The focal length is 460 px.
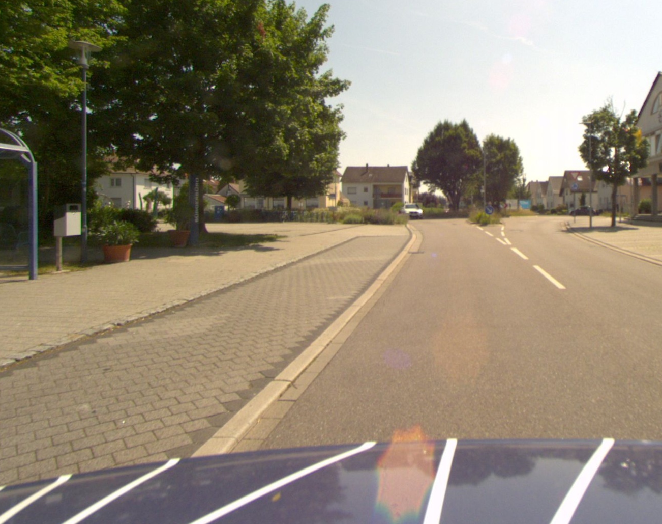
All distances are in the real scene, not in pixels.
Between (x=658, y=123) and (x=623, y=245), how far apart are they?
2243cm

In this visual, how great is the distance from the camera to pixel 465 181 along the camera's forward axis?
5042 centimetres

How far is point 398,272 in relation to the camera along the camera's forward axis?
11.3 metres

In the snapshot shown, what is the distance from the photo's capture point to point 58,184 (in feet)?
70.1

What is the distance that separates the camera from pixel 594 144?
25666 millimetres

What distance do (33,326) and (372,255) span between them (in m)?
9.03

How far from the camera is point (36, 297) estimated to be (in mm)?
8948

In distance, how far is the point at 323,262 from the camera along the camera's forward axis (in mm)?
13040

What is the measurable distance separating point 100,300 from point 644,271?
10.9 m

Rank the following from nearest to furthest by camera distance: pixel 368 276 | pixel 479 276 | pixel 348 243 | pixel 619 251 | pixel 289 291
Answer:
pixel 289 291 < pixel 479 276 < pixel 368 276 < pixel 619 251 < pixel 348 243

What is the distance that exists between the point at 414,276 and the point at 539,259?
4093mm

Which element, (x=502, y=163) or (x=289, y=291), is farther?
(x=502, y=163)

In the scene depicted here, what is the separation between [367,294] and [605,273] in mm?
5344

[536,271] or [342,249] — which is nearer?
[536,271]

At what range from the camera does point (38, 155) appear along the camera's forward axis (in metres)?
19.0

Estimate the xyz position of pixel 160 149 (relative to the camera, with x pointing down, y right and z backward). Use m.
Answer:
(-3.28, -4.64, -14.77)

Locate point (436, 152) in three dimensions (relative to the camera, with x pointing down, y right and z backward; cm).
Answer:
(-1168, 1135, -4769)

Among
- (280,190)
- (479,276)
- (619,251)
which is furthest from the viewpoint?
(280,190)

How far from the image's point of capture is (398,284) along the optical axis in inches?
381

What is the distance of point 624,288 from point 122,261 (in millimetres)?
10775

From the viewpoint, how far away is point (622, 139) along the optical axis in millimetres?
23909

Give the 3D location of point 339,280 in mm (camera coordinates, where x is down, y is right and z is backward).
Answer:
(388, 280, -10195)

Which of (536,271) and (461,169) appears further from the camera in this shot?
(461,169)
